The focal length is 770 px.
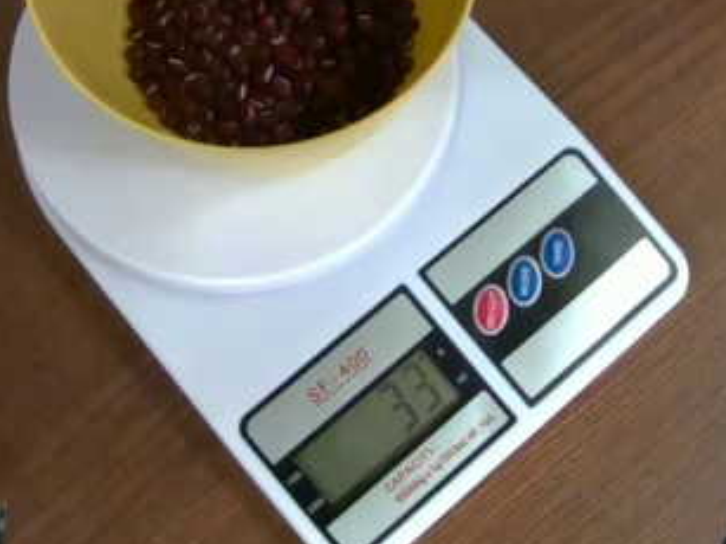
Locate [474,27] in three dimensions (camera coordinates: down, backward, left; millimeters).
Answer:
(-84, -265, -38)

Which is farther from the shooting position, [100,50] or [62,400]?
[62,400]

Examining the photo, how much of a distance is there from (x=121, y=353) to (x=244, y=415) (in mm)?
55

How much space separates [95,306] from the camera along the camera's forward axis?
10.40 inches

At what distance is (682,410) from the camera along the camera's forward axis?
25.5cm

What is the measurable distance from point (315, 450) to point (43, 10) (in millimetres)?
145

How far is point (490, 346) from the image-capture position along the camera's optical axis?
24.2 cm

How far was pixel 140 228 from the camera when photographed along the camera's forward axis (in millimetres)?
234

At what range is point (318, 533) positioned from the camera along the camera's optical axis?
23.0 cm

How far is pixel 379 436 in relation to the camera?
0.236 m

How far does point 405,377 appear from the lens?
0.783 feet

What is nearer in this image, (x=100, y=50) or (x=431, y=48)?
(x=431, y=48)

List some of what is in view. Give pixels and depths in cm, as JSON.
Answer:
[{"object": "scale", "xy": [188, 339], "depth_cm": 23.8}]

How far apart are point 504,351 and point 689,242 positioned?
0.272ft

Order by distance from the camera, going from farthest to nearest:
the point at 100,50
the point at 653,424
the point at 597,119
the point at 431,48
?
the point at 597,119 → the point at 653,424 → the point at 100,50 → the point at 431,48

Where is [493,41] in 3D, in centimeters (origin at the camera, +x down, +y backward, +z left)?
(-7.9, -26.4, -4.5)

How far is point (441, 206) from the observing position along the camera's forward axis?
0.247m

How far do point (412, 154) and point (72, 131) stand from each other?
10.5 cm
